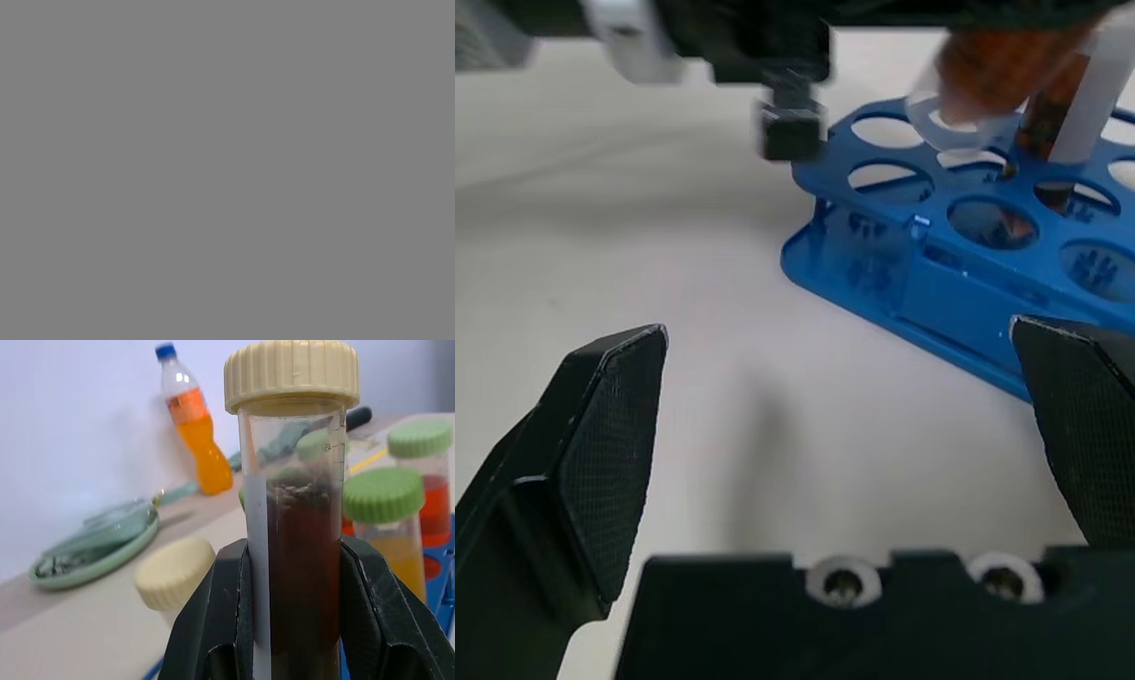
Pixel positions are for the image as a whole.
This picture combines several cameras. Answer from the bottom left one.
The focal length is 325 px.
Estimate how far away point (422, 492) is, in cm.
13.6
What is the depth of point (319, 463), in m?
0.075
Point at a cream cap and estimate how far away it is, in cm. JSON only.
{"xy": [291, 371], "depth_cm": 6.6}
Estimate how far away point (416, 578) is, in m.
0.151
